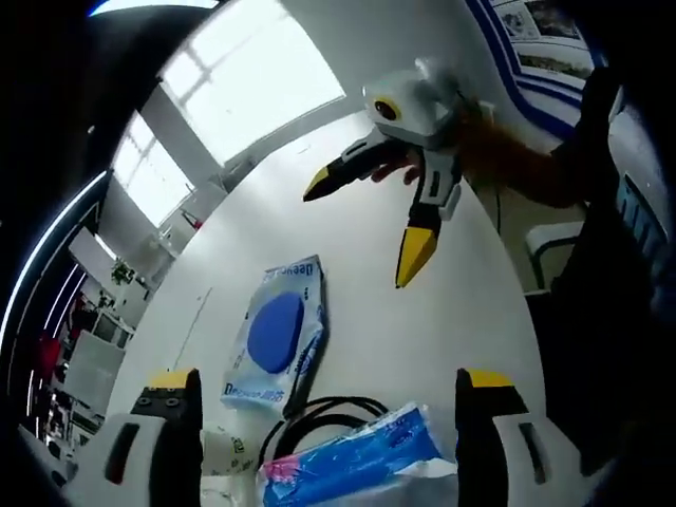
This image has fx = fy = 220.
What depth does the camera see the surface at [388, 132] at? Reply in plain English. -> The z-distance from the camera to the surface at [388, 132] is 19.6cm.
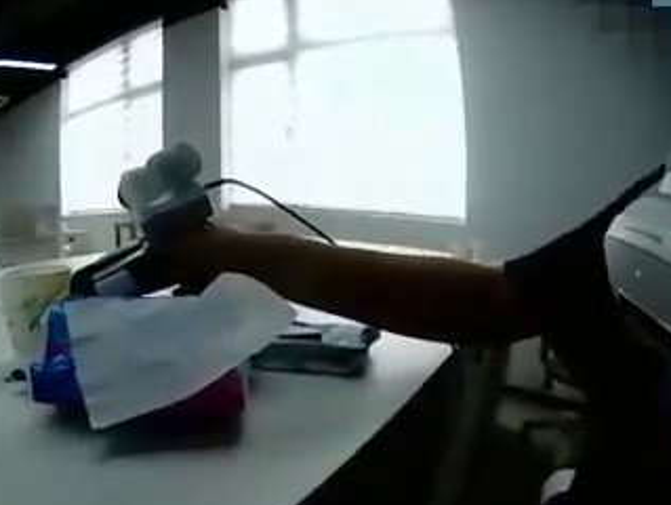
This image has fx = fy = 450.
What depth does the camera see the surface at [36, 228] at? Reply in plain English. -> The z-distance from the camera to the surface at [36, 228] is 264.2cm.
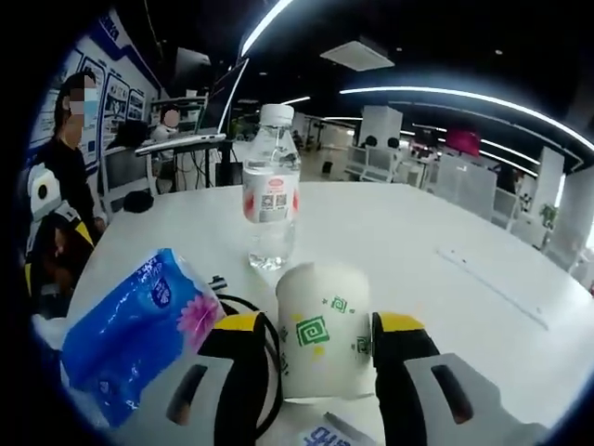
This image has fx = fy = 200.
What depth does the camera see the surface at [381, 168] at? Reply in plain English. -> The z-distance from the camera to the surface at [381, 168] is 282.7cm.
